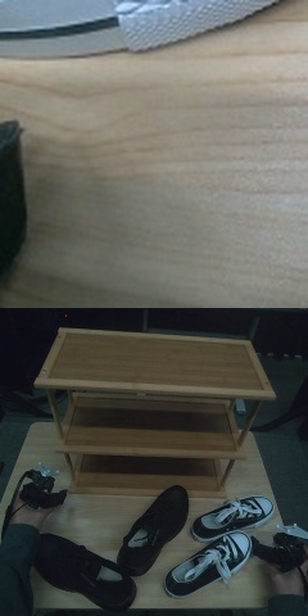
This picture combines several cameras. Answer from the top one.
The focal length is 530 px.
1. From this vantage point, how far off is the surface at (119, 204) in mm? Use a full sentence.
From the viewpoint of this photo, the surface at (119, 204) is 104 millimetres away.
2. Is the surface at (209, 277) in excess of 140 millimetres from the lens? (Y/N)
N
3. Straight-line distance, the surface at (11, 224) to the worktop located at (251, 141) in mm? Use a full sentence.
The estimated distance from the worktop located at (251, 141) to the surface at (11, 224) is 50 millimetres.
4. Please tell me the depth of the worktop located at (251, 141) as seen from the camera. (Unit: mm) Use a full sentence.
In this image, the depth of the worktop located at (251, 141) is roughly 108 millimetres.
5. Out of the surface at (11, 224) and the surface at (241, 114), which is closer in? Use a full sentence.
Of the surface at (241, 114) and the surface at (11, 224), the one nearer the lens is the surface at (11, 224).
